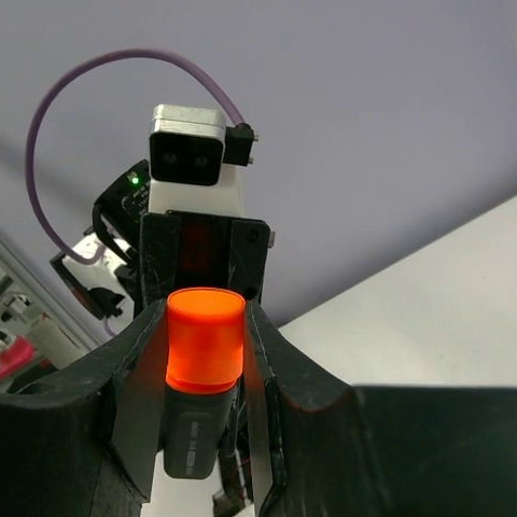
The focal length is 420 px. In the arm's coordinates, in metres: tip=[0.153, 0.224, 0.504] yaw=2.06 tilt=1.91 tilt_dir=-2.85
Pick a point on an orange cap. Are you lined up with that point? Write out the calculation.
Orange cap: at (205, 337)
Spot straight below the gripper: below the image
Gap right in the image ≈ 0.000 m
Gap up in the image ≈ -0.013 m (as if seen from straight overhead; perspective puts the point's pixel above the landing spot)
Image right, in the arm's axes = (cos(yaw), sin(yaw)) = (cos(2.06), sin(2.06)) = (-0.470, 0.883)
Image up, in the arm's axes = (-sin(yaw), cos(yaw)) = (-0.883, -0.470)
Move = gap right × image right + gap up × image up = 0.000 × (-0.470, 0.883) + (-0.013) × (-0.883, -0.470) = (0.011, 0.006) m
New position = tip + move = (0.153, 0.224) + (0.011, 0.006) = (0.164, 0.230) m
Length of the move = √(0.011² + 0.006²) = 0.013 m
Lined up (within 0.02 m)? 0.013 < 0.02, so yes
